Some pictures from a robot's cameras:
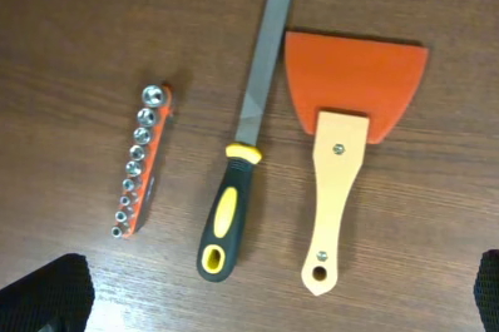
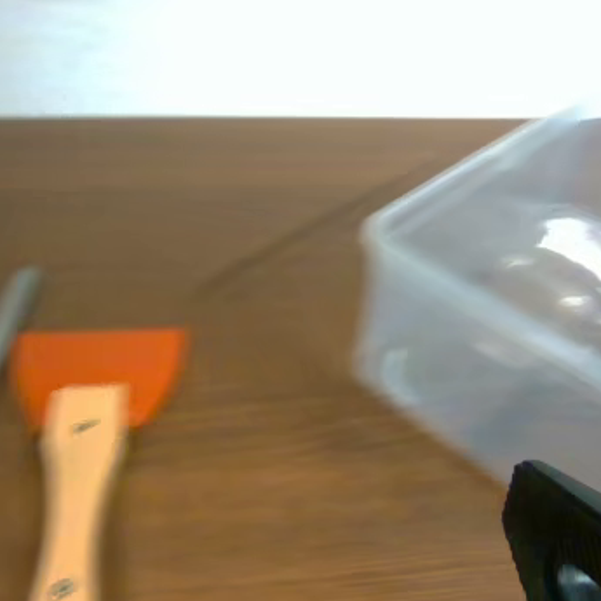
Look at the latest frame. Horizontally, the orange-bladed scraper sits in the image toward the left.
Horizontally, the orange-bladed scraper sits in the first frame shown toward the right.
